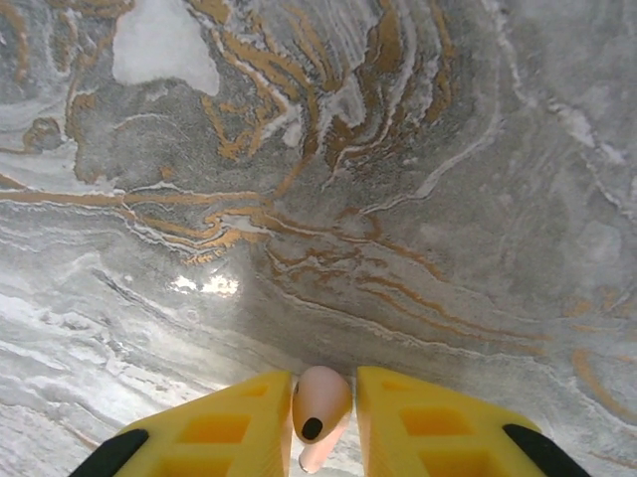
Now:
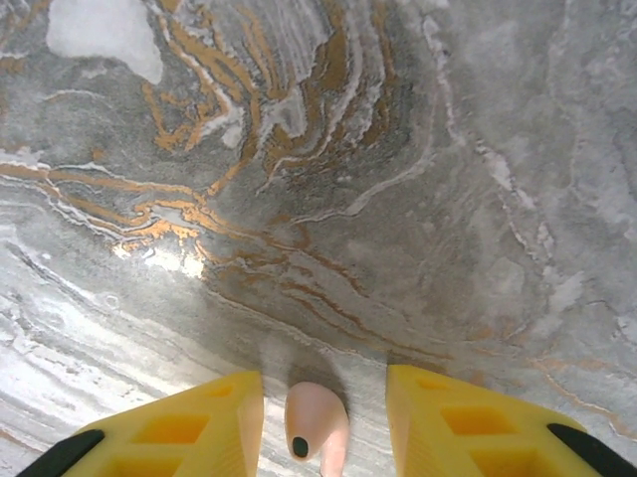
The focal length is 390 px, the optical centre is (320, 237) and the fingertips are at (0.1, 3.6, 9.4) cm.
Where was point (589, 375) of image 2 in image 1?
out of view
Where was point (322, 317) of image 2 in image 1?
[402, 308]
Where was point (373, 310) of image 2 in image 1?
[455, 295]
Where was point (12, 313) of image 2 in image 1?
[103, 337]
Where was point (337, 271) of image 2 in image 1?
[413, 259]
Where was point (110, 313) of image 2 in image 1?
[192, 327]
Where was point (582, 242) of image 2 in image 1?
out of view
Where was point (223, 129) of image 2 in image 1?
[283, 129]
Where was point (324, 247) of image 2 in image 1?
[397, 235]
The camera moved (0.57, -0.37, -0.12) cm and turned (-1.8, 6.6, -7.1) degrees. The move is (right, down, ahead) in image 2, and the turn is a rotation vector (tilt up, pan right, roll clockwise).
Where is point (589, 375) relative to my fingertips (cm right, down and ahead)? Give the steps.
Match in image 1: out of view, so can't triangulate
Depth by eye: about 9.0 cm
Right of the camera = (x - centre x) * depth / focal length = (589 - 320) * 9.0 / 390 = 6.2 cm
Down from the camera = (y - centre y) * depth / focal length = (375 - 237) * 9.0 / 390 = 3.2 cm
From the fingertips = (right, down, depth) - fingertips = (6.2, 3.2, 9.0) - (0.1, 3.6, 9.4) = (6.1, -0.4, -0.4) cm
Between the fingers? no
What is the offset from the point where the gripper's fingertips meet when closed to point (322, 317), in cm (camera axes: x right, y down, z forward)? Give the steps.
Match in image 1: (402, 308)
Lens distortion: small
Without the rotation = (402, 308) rotated by (1.8, -6.6, 7.1) degrees = (347, 301)
Disparity in x = 347 - 322 = 25 px
Pixels from centre = 347 - 320 = 27 px
Depth = (focal length * move right - pixels from centre * move ahead) / disparity = (390 * 0.57 - 27 * (-0.12)) / 25 = (222.3 - (-3.24)) / 25 = 225.54 / 25 = 9.0 cm
Right of the camera = (x - centre x) * depth / focal length = (322 - 320) * 9.0 / 390 = 0.0 cm
Down from the camera = (y - centre y) * depth / focal length = (317 - 237) * 9.0 / 390 = 1.8 cm
From the fingertips = (right, down, depth) - fingertips = (0.0, 1.8, 9.0) - (0.1, 3.6, 9.4) = (-0.1, -1.8, -0.4) cm
Between the fingers? maybe
